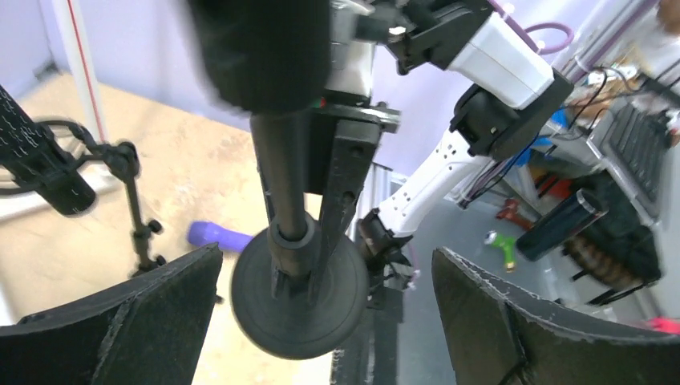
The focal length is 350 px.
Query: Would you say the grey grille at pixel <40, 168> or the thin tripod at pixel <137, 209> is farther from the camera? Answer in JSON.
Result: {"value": "thin tripod"}
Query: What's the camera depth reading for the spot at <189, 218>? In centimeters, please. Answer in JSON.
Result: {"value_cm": 64.1}
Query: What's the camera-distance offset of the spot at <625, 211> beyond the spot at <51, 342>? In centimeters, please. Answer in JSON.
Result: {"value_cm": 117.3}
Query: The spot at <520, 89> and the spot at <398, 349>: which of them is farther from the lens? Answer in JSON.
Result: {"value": "spot at <398, 349>"}
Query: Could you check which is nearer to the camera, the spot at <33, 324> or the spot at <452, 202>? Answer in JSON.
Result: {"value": "spot at <33, 324>"}
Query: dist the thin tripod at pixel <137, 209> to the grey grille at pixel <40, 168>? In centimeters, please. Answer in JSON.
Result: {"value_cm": 10.0}
